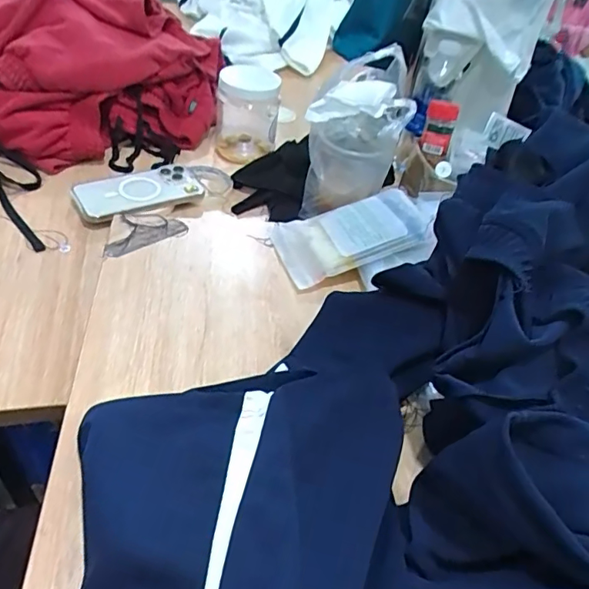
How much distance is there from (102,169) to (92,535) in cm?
53.8

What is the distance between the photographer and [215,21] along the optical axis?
113.4 centimetres

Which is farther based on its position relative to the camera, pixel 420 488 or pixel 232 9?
pixel 232 9

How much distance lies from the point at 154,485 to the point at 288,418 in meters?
0.11

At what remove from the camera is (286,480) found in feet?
1.28

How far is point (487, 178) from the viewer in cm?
47.8

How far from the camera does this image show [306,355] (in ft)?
1.58

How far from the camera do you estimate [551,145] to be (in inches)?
18.99

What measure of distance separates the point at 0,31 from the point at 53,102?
0.12 meters

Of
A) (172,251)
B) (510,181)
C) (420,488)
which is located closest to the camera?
(420,488)

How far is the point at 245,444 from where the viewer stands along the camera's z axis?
422 millimetres

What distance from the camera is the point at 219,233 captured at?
0.63 meters

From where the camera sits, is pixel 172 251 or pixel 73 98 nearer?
pixel 172 251

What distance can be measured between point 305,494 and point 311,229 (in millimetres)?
319

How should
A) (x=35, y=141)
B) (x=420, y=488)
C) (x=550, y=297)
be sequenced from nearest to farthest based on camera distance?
(x=420, y=488)
(x=550, y=297)
(x=35, y=141)

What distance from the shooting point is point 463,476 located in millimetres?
318

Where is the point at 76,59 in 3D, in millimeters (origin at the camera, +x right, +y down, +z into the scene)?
(-300, -323, 717)

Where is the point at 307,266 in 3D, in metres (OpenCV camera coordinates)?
(0.015, -0.032, 0.579)

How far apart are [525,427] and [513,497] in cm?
4.2

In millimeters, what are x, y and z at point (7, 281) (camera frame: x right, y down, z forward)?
(-317, -14, 576)

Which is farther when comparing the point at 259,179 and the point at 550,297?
the point at 259,179

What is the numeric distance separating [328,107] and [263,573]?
0.50 m

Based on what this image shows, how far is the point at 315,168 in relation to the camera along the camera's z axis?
2.183ft
